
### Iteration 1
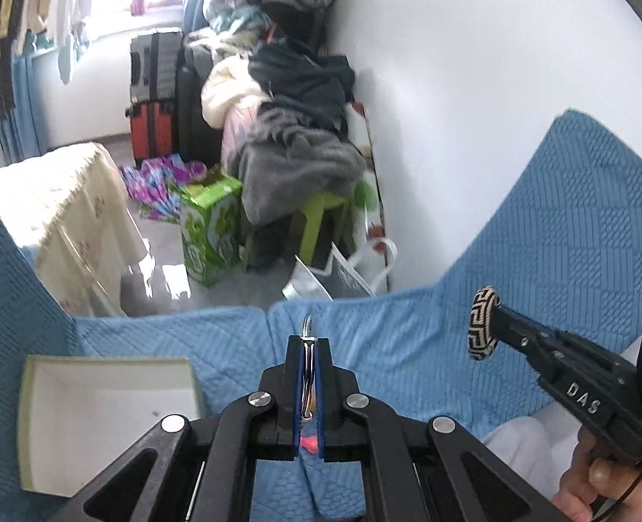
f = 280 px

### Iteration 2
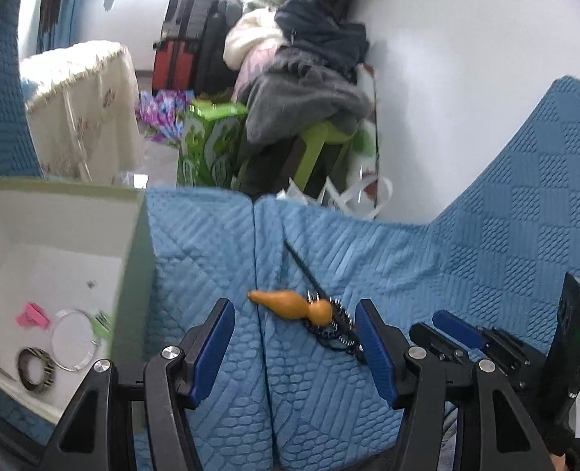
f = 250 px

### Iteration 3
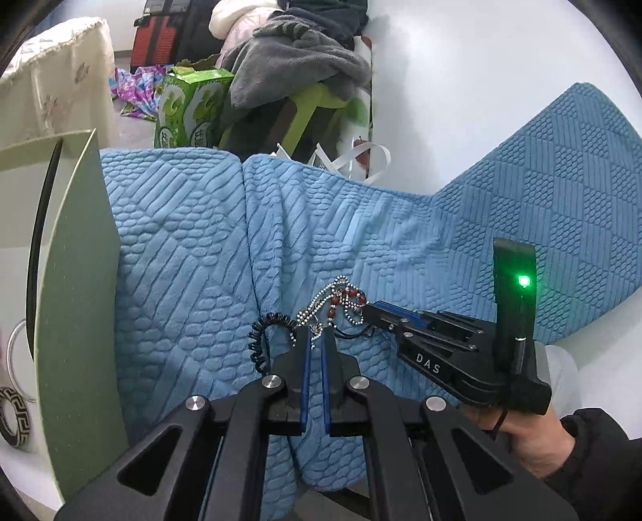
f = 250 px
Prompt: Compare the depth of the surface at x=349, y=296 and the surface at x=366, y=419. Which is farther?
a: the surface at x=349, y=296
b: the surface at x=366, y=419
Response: a

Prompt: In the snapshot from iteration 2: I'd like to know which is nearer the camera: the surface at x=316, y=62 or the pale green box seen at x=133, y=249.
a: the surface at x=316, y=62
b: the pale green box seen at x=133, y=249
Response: b

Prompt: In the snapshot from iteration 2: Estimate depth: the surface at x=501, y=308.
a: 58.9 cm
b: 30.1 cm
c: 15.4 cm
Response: b

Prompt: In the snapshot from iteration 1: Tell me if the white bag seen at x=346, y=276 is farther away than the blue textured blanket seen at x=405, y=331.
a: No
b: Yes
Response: b

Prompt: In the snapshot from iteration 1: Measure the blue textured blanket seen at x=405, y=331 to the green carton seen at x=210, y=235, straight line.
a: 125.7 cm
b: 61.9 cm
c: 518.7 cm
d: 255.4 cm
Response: b

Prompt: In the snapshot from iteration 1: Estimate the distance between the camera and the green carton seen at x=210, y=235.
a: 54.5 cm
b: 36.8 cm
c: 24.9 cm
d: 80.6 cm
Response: d

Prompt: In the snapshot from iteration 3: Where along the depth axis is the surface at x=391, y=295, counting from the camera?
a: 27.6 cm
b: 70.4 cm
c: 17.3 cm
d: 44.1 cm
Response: a

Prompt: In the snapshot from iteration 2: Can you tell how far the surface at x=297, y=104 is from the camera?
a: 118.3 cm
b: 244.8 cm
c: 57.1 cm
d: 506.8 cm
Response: c

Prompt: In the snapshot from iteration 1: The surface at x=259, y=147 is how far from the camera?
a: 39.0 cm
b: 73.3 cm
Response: b

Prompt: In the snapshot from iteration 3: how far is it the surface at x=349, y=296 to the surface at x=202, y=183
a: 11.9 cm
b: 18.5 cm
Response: b

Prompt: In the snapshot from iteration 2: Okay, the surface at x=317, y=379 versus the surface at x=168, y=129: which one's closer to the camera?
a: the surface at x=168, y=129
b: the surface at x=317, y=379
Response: b

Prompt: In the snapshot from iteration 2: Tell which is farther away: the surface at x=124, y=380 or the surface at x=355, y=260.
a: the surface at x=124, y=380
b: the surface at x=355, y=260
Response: b

